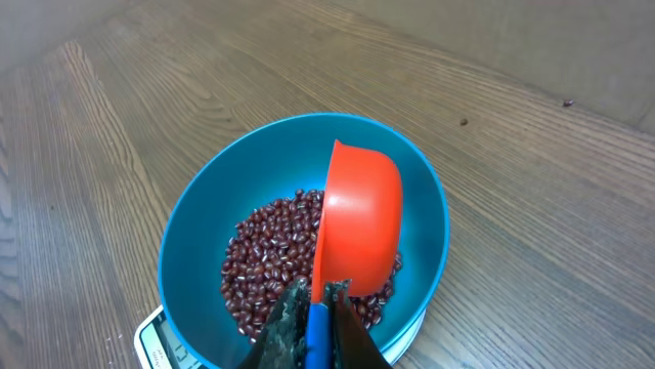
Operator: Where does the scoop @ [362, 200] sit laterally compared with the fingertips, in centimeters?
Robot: Right: 1.3 centimeters
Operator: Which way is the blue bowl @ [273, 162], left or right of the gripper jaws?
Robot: Left
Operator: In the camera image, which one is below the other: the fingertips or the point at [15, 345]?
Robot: The point at [15, 345]
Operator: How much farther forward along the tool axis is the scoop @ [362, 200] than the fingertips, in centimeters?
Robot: About 2.9 centimeters
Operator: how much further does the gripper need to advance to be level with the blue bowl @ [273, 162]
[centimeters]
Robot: About 16.8 centimeters
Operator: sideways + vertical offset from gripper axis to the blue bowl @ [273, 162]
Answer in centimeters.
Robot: Left: 4.0 centimeters, down: 2.1 centimeters
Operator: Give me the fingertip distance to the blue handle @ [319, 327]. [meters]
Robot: About 0.023 meters
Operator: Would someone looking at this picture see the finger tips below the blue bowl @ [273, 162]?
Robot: Yes
